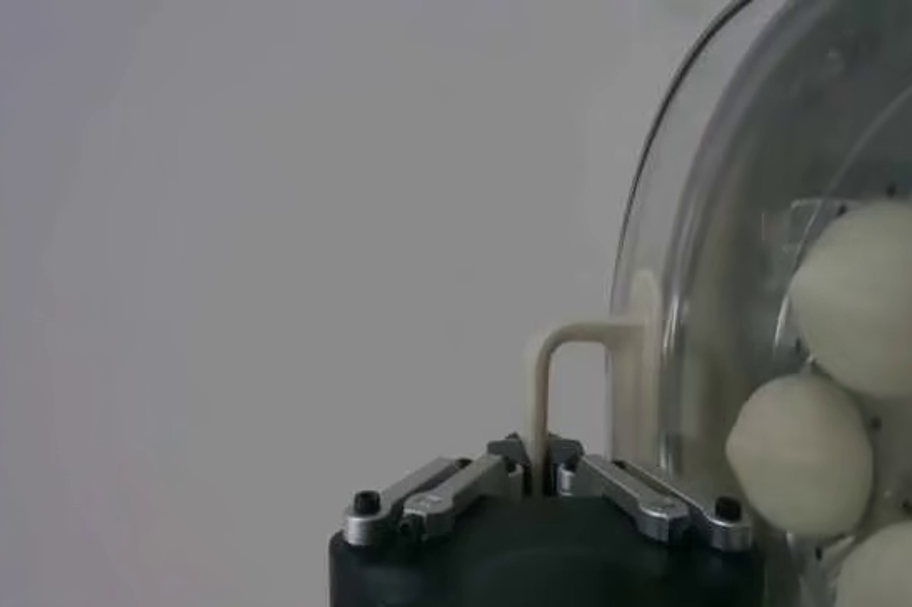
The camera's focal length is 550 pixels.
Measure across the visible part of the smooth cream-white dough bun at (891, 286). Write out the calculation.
Actual size ≈ 7.3 cm
Endpoints: (891, 202), (891, 396)
Size in pixels = 396 − 202 = 194 px
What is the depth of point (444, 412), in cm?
50.2
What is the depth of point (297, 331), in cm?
49.3
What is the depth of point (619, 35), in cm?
49.9
